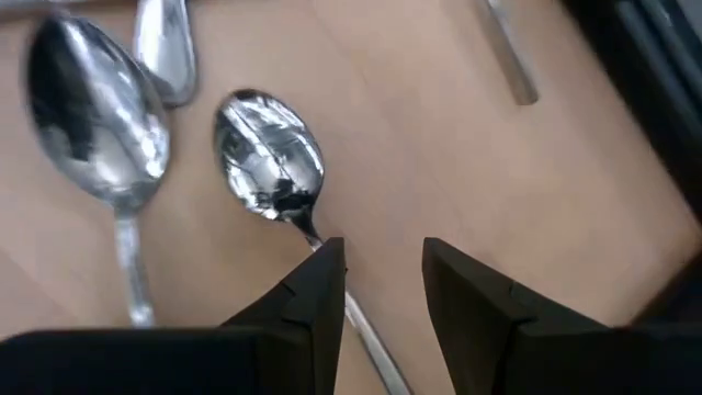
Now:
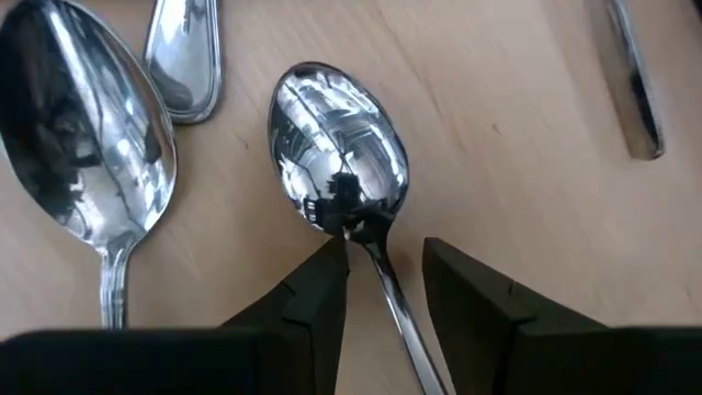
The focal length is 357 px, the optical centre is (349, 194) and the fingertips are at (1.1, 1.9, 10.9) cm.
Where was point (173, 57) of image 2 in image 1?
[157, 55]
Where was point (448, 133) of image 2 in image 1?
[375, 105]
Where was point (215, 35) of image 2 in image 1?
[188, 38]
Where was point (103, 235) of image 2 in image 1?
[116, 197]
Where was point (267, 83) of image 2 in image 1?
[231, 74]
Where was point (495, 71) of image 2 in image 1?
[407, 53]
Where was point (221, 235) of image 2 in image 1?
[206, 195]
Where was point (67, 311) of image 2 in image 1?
[93, 266]
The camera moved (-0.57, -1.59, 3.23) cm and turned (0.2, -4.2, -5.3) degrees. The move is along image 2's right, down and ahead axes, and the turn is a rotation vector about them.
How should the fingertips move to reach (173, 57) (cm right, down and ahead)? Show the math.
In image 1: (157, 55)
Lens distortion: small
Without the rotation = (157, 55) rotated by (-0.2, 4.2, 5.3) degrees = (203, 46)
Parallax in x = 203 - 173 = 30 px
Pixels from centre = 203 - 349 = -146 px
Depth = (focal length × move right - pixels from centre × move ahead) / parallax = (357 × (-0.57) - (-146) × 3.23) / 30 = (-203.49 - (-471.58)) / 30 = 268.09 / 30 = 8.9 cm
Right of the camera = (x - centre x) × depth / focal length = (173 - 349) × 8.9 / 357 = -4.4 cm
Down from the camera = (y - centre y) × depth / focal length = (57 - 194) × 8.9 / 357 = -3.4 cm
Offset = (right, down, depth) - fingertips = (-4.4, -3.4, 8.9) - (1.1, 1.9, 10.9) = (-5.5, -5.3, -2.0) cm
Between the fingers? no
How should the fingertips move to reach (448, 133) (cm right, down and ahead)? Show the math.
In image 1: (375, 105)
Lens distortion: small
Without the rotation = (375, 105) rotated by (-0.2, 4.2, 5.3) degrees = (410, 110)
Parallax in x = 410 - 448 = -38 px
Pixels from centre = 410 - 349 = 61 px
Depth = (focal length × move right - pixels from centre × move ahead) / parallax = (357 × (-0.57) - 61 × 3.23) / (-38) = (-203.49 - 197.03) / (-38) = -400.52 / (-38) = 10.5 cm
Right of the camera = (x - centre x) × depth / focal length = (448 - 349) × 10.5 / 357 = 2.9 cm
Down from the camera = (y - centre y) × depth / focal length = (133 - 194) × 10.5 / 357 = -1.8 cm
Offset = (right, down, depth) - fingertips = (2.9, -1.8, 10.5) - (1.1, 1.9, 10.9) = (1.8, -3.7, -0.4) cm
Between the fingers? no
